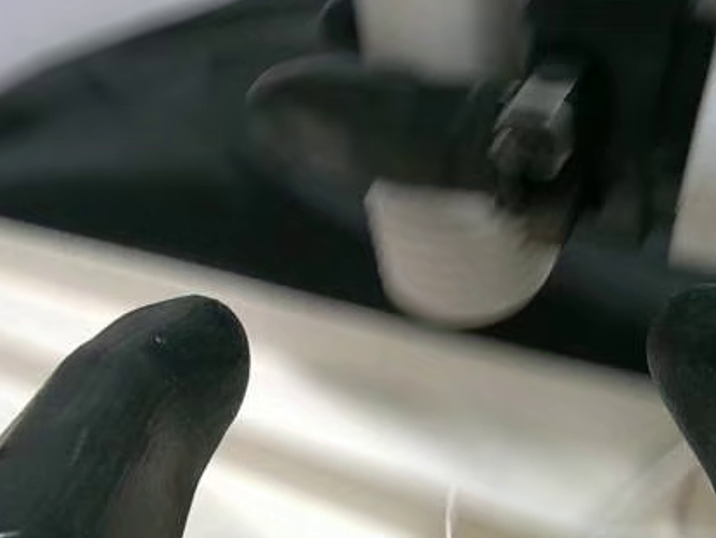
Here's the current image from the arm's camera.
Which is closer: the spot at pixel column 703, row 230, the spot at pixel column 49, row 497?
Closer: the spot at pixel column 49, row 497
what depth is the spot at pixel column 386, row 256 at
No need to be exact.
7 inches.
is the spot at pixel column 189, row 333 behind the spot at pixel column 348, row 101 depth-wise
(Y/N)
N.
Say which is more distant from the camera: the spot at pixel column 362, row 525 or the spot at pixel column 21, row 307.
The farther one is the spot at pixel column 21, row 307.
